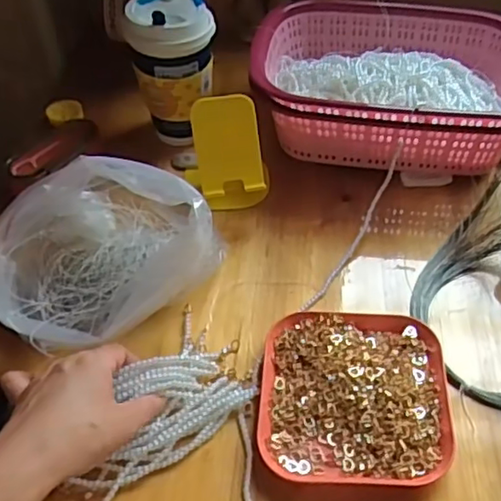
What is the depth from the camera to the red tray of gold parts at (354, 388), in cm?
47.3
